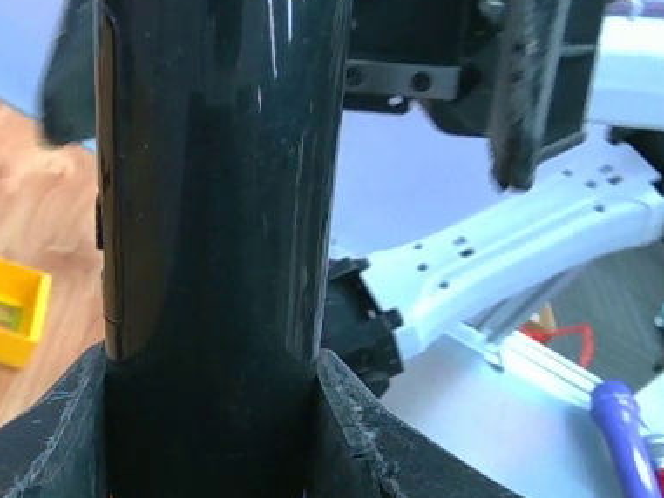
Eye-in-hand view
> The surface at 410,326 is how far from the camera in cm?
50 cm
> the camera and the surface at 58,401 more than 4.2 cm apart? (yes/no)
Yes
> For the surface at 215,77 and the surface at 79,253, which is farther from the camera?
The surface at 79,253
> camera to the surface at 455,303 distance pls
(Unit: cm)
51 cm
